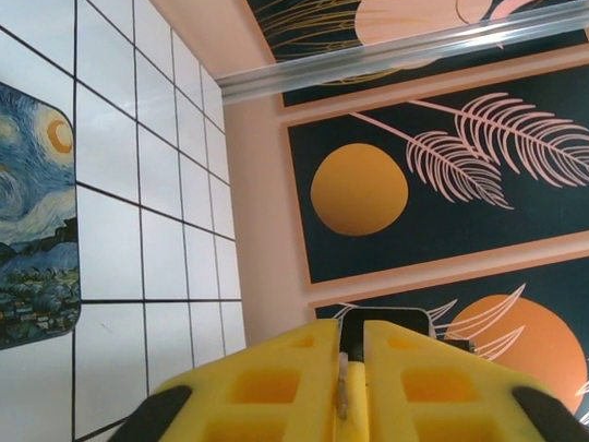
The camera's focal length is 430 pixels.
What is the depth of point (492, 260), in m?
0.747
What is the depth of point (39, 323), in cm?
21.0
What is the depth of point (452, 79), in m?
0.844
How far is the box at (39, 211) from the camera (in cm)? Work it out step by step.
Real span: about 12.7 cm
Opposite edges: (39, 100), (39, 341)
Span in the image = 341 - 100 = 241 px
Depth = focal length * real span / span in the image = 430 * 12.7 / 241 = 22.7 cm
